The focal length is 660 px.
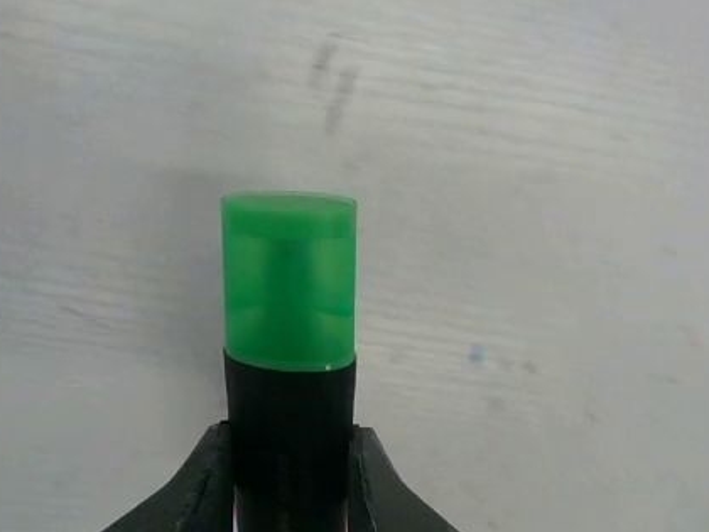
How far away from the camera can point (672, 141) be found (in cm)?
19.2

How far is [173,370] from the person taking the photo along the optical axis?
0.603ft

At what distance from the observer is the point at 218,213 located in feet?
0.576

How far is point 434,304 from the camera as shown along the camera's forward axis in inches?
7.57

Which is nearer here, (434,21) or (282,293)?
(282,293)

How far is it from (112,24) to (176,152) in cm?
3.3

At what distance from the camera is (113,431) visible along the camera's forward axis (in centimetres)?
18.5

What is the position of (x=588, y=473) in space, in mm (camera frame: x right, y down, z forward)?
(78, 70, 216)

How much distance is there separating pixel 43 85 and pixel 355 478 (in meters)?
0.122

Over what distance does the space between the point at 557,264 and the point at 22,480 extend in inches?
6.67

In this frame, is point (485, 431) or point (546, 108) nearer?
point (546, 108)

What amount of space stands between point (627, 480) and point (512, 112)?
5.12 inches

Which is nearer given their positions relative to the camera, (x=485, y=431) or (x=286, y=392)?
(x=286, y=392)

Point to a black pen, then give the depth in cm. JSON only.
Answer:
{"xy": [289, 505], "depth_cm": 13.2}

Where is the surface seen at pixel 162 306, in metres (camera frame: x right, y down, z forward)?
(-0.053, 0.011, 0.179)

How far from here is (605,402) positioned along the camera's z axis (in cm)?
21.0

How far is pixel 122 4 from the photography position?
0.160m

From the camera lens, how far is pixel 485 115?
0.595ft
